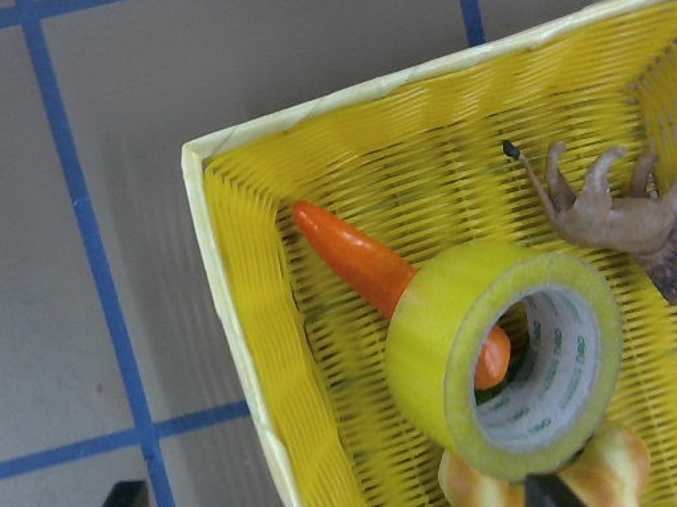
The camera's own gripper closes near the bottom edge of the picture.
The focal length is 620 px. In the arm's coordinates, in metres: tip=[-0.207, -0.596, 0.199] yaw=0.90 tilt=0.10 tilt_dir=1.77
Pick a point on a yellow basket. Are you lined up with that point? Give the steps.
Yellow basket: pixel (259, 389)
Where the gripper would land: (291, 369)
Offset right in the picture ≈ -0.018 m
Offset up in the picture ≈ -0.004 m
Picture right, in the arm's axes = (cos(yaw), sin(yaw)) = (cos(0.90), sin(0.90)) = (0.622, 0.783)
Picture up, in the arm's axes = (-sin(yaw), cos(yaw)) = (-0.783, 0.622)
Move = offset right × picture right + offset up × picture up = -0.018 × (0.622, 0.783) + (-0.004) × (-0.783, 0.622) = (-0.008, -0.017) m
New position = tip + move = (-0.207, -0.596) + (-0.008, -0.017) = (-0.215, -0.613) m
Distance to move = √((-0.008)² + (-0.017)²) = 0.019 m
Lined up (within 0.02 m)? 0.019 < 0.02, so yes
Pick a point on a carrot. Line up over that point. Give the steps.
Carrot: pixel (357, 255)
Where the gripper would land: (291, 369)
Offset right in the picture ≈ 0.036 m
Offset up in the picture ≈ 0.058 m
Picture right, in the arm's axes = (cos(yaw), sin(yaw)) = (cos(0.90), sin(0.90)) = (0.622, 0.783)
Picture up, in the arm's axes = (-sin(yaw), cos(yaw)) = (-0.783, 0.622)
Move = offset right × picture right + offset up × picture up = 0.036 × (0.622, 0.783) + 0.058 × (-0.783, 0.622) = (-0.023, 0.064) m
New position = tip + move = (-0.207, -0.596) + (-0.023, 0.064) = (-0.230, -0.532) m
Distance to move = √((-0.023)² + 0.064²) = 0.068 m
Lined up to begin with (within 0.02 m)? 0.068 ≥ 0.02, so no
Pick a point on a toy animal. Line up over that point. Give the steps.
Toy animal: pixel (623, 209)
Where the gripper would land: (291, 369)
Offset right in the picture ≈ 0.177 m
Offset up in the picture ≈ 0.079 m
Picture right, in the arm's axes = (cos(yaw), sin(yaw)) = (cos(0.90), sin(0.90)) = (0.622, 0.783)
Picture up, in the arm's axes = (-sin(yaw), cos(yaw)) = (-0.783, 0.622)
Move = offset right × picture right + offset up × picture up = 0.177 × (0.622, 0.783) + 0.079 × (-0.783, 0.622) = (0.048, 0.188) m
New position = tip + move = (-0.207, -0.596) + (0.048, 0.188) = (-0.159, -0.408) m
Distance to move = √(0.048² + 0.188²) = 0.194 m
Lined up to begin with (within 0.02 m)? 0.194 ≥ 0.02, so no
